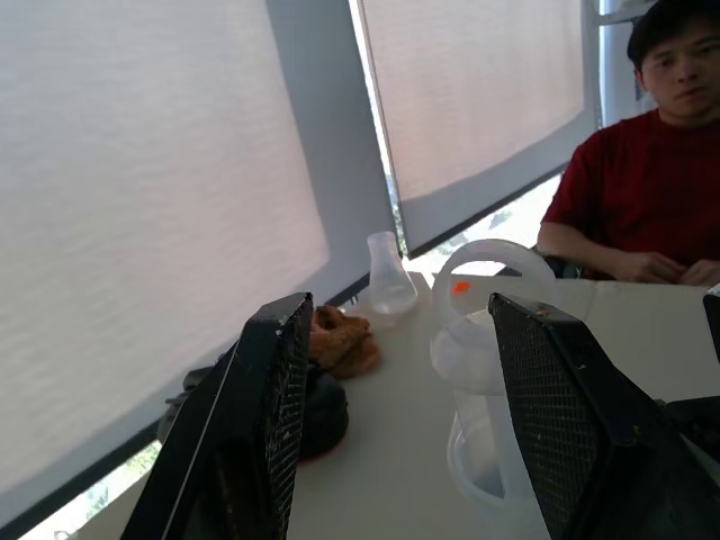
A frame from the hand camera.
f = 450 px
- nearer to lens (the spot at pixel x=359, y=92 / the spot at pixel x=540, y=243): the spot at pixel x=359, y=92
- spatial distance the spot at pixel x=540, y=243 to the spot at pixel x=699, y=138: 42 cm
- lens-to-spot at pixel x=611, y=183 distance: 105 cm
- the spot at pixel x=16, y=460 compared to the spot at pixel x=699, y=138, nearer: the spot at pixel x=16, y=460
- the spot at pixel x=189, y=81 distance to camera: 75 cm
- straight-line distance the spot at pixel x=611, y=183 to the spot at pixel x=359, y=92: 63 cm
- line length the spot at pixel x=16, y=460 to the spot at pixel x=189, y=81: 64 cm
